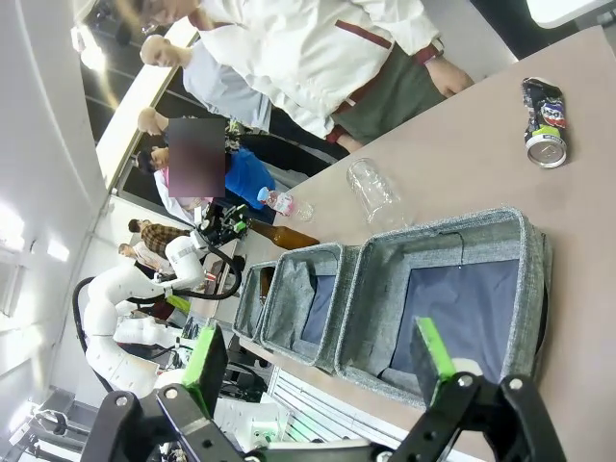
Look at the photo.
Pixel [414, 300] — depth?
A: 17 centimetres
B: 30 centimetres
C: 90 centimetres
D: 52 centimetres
D
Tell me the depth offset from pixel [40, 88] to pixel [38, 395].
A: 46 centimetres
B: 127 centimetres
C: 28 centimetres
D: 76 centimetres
B
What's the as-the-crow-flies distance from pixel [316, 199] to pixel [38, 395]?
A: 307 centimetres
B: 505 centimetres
B
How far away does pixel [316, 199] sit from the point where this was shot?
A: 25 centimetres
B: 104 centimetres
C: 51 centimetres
B
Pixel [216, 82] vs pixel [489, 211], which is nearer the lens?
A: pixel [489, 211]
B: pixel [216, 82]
A
